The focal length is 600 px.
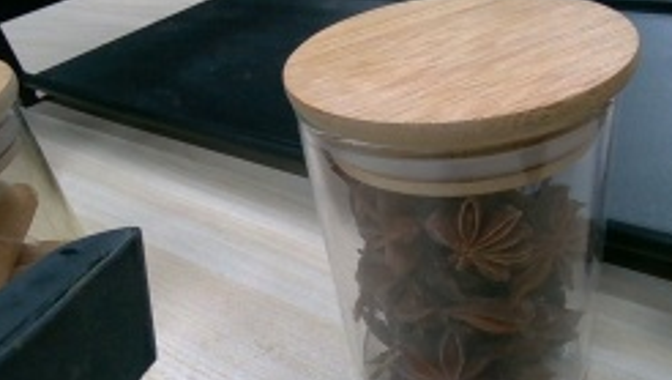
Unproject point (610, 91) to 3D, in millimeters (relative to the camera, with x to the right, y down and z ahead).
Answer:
(52, -19, 110)

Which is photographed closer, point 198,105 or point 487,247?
point 487,247

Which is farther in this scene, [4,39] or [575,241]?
[4,39]

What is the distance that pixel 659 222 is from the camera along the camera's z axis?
192 mm

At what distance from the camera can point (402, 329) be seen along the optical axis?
138mm

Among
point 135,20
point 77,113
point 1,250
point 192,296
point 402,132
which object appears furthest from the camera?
point 135,20

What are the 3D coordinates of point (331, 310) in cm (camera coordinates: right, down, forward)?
(-0.1, 4.0, 19.6)

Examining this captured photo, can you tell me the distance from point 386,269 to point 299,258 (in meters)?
0.094

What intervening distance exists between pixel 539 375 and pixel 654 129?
147 mm

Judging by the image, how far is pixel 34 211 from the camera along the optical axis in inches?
6.78

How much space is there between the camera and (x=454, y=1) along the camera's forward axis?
0.159 m

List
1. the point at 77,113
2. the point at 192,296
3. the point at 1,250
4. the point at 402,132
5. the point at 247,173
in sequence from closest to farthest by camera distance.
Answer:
the point at 402,132, the point at 1,250, the point at 192,296, the point at 247,173, the point at 77,113

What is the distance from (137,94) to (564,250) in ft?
0.946

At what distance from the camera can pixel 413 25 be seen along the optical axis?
5.81 inches

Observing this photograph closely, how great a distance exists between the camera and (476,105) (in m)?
0.108

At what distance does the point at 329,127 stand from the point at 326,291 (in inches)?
3.92

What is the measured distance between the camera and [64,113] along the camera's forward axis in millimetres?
380

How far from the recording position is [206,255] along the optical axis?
0.762ft

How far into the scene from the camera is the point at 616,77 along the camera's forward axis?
110 mm

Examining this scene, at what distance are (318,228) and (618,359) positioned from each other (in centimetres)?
11.8

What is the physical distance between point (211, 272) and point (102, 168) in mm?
120

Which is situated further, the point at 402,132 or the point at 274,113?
the point at 274,113

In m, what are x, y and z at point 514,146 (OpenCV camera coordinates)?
(0.033, -0.008, 0.109)
